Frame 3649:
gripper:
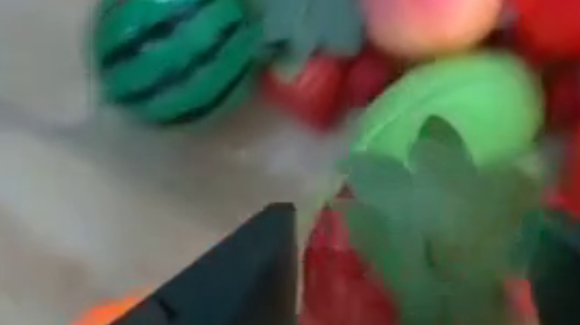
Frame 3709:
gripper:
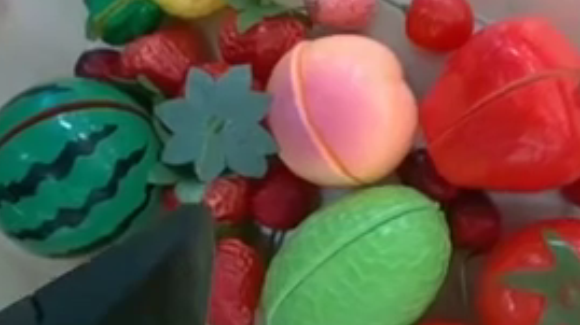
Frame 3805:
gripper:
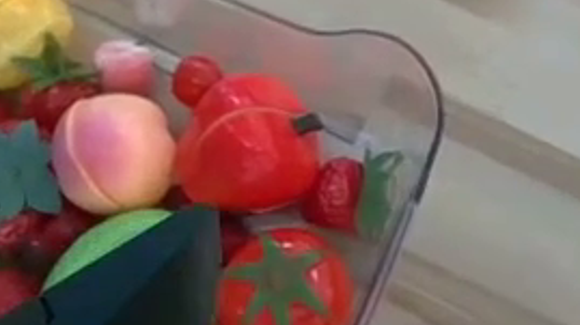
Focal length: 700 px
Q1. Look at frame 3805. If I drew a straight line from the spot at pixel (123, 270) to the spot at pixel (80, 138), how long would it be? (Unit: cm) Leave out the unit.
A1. 23.2

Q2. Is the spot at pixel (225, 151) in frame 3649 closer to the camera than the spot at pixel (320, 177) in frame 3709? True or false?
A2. false

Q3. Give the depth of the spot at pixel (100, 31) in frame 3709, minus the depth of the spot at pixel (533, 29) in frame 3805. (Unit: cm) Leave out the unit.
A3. -6.4

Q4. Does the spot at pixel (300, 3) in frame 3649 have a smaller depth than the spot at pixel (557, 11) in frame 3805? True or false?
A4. true

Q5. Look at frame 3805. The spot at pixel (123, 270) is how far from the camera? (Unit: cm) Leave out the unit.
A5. 8.3

